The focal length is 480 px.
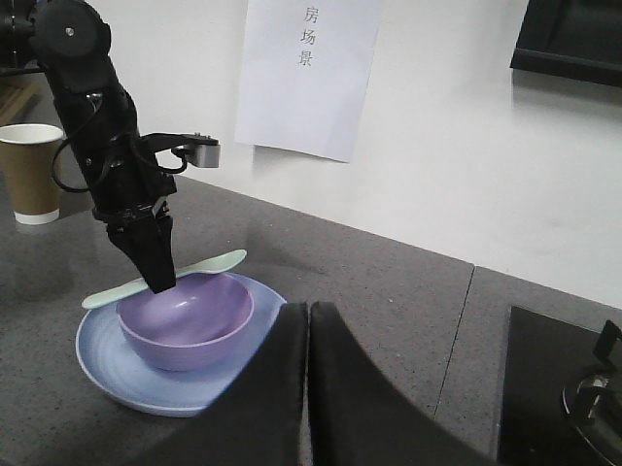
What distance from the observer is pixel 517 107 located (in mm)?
688

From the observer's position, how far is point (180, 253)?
0.697m

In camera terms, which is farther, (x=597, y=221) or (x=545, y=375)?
(x=597, y=221)

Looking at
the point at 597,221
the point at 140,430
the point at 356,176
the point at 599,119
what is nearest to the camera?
the point at 140,430

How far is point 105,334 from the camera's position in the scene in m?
0.501

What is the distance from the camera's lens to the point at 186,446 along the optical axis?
0.199ft

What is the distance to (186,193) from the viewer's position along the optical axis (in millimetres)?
896

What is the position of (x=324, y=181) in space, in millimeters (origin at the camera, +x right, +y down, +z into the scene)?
(20, -65, 854)

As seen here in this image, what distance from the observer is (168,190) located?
436 millimetres

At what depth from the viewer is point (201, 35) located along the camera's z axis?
0.860 meters

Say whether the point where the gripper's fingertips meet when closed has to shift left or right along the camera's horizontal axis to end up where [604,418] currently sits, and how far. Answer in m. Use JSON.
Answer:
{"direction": "right", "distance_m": 0.288}

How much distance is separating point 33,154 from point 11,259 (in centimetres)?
14.8

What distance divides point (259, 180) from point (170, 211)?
178 millimetres

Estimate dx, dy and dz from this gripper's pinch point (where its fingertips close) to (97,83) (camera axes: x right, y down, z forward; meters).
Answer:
(-0.170, -0.137, 0.261)

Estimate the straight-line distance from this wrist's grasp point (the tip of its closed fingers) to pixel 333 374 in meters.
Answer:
0.038

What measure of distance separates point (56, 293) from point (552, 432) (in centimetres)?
56.3

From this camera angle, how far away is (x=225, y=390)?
7.8cm

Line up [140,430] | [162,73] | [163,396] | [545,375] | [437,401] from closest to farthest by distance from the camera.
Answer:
[140,430] < [163,396] < [437,401] < [545,375] < [162,73]

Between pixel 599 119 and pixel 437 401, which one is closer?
pixel 437 401

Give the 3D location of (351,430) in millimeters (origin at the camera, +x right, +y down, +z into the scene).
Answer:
(5, 29, 65)

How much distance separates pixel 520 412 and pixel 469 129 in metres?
0.405

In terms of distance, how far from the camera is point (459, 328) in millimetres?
620

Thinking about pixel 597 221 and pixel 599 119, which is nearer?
pixel 599 119

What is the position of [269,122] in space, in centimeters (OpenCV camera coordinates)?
(-7.4, -16.2, 81.7)

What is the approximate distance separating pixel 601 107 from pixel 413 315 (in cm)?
37.5

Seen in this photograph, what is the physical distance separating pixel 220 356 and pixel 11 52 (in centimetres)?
30.7

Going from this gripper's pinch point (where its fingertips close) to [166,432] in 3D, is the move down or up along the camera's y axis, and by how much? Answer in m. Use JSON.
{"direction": "down", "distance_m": 0.158}
